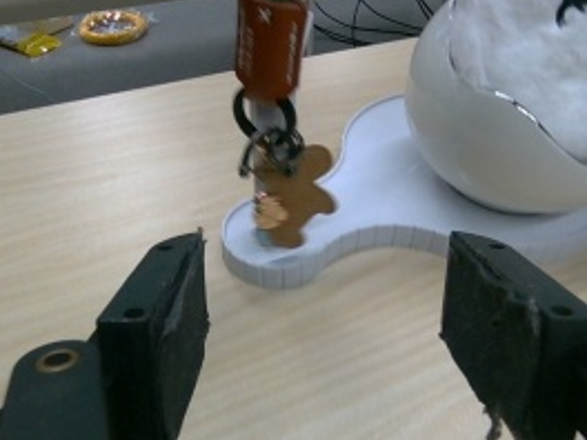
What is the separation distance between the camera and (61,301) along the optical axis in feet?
0.771

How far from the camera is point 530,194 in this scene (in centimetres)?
23.5

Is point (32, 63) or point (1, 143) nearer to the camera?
point (1, 143)

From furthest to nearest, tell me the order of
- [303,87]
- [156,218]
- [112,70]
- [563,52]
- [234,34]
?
[234,34], [112,70], [303,87], [156,218], [563,52]

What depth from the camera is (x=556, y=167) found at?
21.5 centimetres

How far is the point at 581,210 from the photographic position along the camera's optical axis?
0.889 feet

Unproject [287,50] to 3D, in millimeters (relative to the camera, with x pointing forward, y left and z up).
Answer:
(180, 2, 63)

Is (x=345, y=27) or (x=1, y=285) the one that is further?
(x=345, y=27)

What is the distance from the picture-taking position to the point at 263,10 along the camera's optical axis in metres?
0.169

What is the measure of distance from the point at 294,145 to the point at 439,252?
10.6 cm

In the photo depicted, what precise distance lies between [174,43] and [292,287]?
6.521 ft

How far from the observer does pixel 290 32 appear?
0.576ft

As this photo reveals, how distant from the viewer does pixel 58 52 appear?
191.9cm

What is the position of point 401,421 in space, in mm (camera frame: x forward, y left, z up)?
(194, -44, -82)

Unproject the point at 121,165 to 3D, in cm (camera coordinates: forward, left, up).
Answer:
(31.9, 11.4, 3.6)

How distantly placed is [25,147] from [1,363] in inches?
6.94

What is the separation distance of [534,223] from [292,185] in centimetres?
13.9

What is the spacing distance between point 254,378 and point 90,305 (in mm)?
91

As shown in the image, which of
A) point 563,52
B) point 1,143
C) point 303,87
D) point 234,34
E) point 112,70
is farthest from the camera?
point 234,34

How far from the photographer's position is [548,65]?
0.216m

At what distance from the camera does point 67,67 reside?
182.8 centimetres

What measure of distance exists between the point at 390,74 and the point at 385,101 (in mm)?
79

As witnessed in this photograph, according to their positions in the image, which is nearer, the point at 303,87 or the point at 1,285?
the point at 1,285
